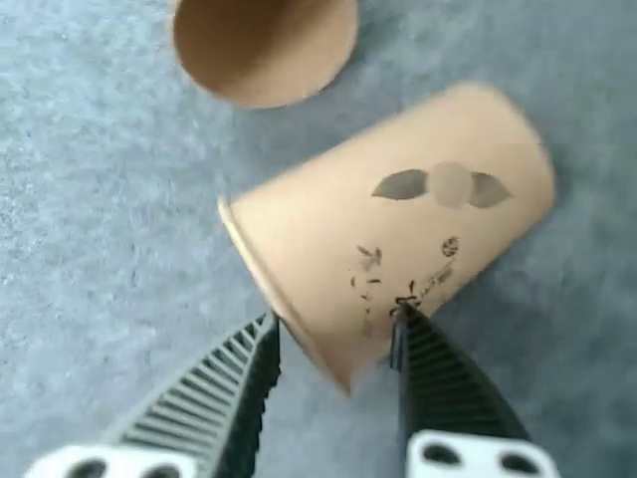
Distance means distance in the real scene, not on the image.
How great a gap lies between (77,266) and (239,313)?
71mm

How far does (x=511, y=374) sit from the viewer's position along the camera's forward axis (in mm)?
160

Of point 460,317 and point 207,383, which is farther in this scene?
point 460,317

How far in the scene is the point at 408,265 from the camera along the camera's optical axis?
0.434 ft

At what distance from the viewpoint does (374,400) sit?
165 mm

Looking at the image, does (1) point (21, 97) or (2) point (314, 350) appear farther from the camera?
(1) point (21, 97)

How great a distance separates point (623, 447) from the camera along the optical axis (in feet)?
0.504

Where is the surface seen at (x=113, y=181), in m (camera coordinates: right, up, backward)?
(-0.080, 0.022, -0.186)

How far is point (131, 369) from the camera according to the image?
0.595 ft

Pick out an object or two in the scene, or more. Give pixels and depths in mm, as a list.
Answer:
- paper cup (398, 240): 131 mm

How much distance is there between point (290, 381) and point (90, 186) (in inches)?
4.45

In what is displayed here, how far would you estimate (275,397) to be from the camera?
16.8cm

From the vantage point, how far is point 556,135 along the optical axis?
16.3 centimetres

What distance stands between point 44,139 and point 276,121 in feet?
0.323

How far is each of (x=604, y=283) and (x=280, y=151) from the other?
0.413ft

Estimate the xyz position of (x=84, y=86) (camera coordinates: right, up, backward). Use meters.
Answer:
(-0.094, 0.062, -0.189)

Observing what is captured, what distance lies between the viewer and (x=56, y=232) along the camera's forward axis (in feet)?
0.613

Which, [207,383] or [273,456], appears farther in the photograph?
[273,456]
